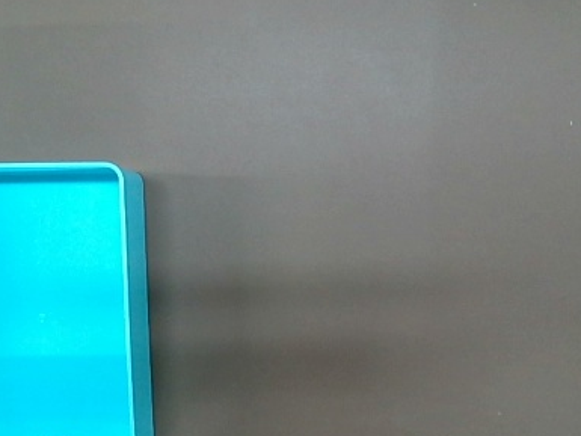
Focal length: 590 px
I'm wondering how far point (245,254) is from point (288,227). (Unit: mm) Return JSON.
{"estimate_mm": 53}

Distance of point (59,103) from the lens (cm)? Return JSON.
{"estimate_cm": 58.9}

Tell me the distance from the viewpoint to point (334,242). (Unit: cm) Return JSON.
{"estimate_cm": 60.3}

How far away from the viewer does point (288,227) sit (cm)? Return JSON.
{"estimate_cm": 60.1}

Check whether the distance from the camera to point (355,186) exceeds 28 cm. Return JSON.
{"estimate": true}

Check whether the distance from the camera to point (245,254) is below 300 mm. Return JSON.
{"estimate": false}

